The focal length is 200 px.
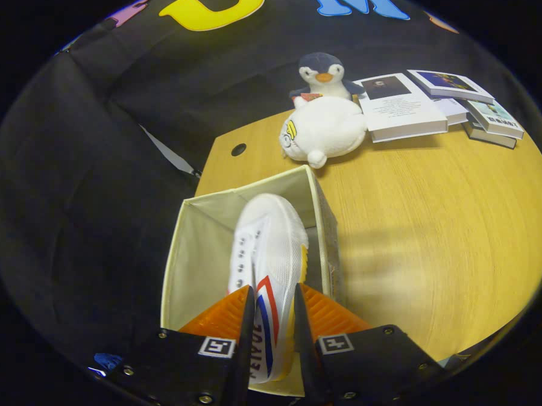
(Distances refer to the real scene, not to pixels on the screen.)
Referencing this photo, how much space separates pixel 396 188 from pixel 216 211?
0.311 metres

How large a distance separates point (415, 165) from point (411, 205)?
0.101 meters

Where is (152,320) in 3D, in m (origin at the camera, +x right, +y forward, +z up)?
(-0.454, 0.518, -0.503)

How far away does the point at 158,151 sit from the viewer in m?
0.789

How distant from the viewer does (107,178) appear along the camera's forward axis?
56.0 centimetres

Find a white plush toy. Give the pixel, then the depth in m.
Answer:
[324, 132], 0.337 m

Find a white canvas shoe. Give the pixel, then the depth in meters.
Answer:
(269, 251), 0.150 meters

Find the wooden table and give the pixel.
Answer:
[442, 227]

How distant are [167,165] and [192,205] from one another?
68.8 centimetres

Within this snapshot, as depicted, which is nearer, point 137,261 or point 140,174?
point 137,261

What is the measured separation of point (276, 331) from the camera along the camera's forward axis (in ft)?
0.356

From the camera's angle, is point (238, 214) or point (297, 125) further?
point (297, 125)

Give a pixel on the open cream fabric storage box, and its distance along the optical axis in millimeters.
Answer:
[193,251], 267 millimeters

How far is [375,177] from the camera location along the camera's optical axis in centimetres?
33.8

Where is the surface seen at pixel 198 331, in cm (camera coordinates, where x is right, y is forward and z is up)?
(-3.7, 7.5, -7.4)

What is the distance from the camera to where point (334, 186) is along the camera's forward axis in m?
0.372

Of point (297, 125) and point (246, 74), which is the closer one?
point (297, 125)

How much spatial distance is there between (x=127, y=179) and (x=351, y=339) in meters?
0.860

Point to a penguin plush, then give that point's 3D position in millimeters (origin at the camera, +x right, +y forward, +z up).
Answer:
(322, 74), at (110, 326, 318)

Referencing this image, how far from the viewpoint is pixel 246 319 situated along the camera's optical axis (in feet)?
0.298

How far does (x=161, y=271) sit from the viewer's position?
672 mm

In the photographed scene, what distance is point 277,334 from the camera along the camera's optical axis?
0.107 metres
